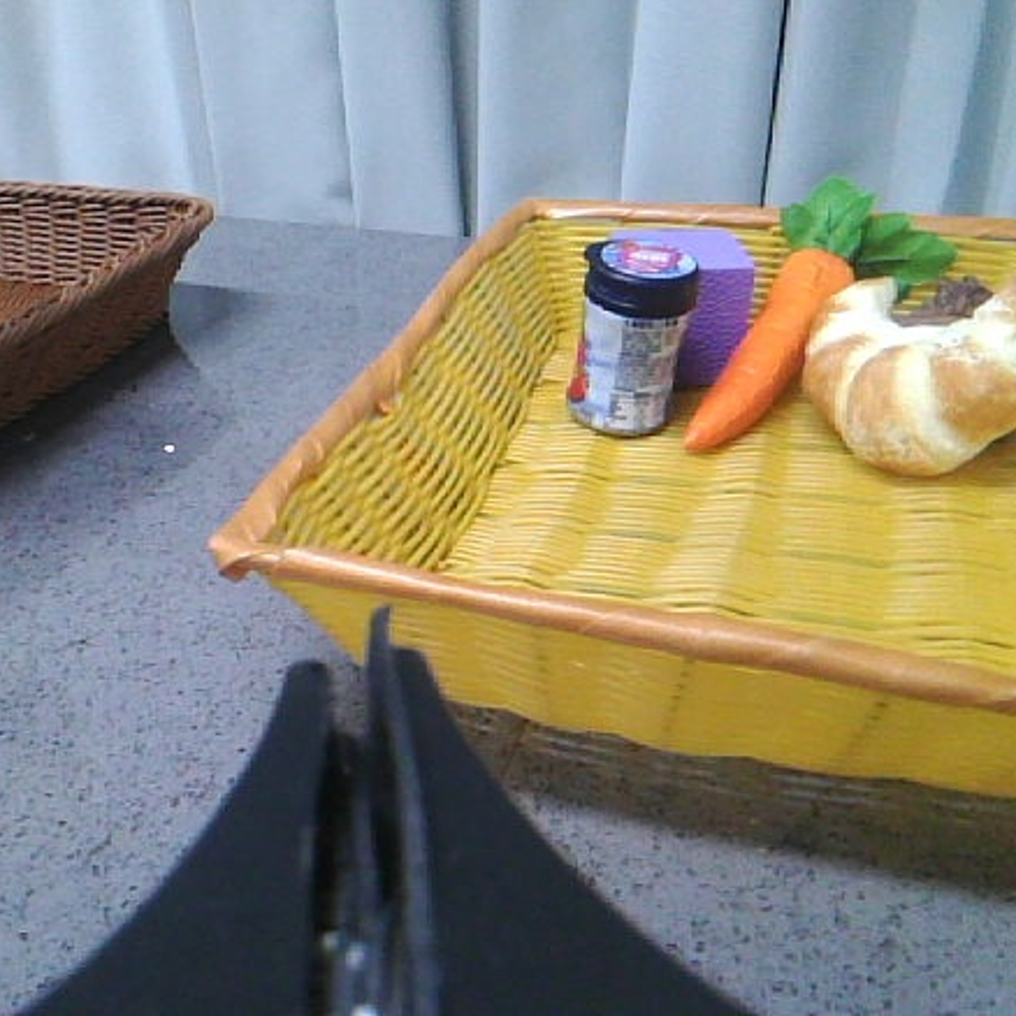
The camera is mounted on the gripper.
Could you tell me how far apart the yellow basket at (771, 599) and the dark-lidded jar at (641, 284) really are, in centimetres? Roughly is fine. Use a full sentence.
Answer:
The actual distance between the yellow basket at (771, 599) and the dark-lidded jar at (641, 284) is close to 15 cm.
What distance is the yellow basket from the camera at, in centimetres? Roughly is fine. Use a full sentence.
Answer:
Looking through the camera, the yellow basket is about 40 cm away.
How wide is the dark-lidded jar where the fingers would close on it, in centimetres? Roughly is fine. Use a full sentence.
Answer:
The span of the dark-lidded jar from edge to edge is 4 cm.
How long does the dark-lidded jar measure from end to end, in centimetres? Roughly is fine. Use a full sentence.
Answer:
End to end, the dark-lidded jar spans about 9 cm.
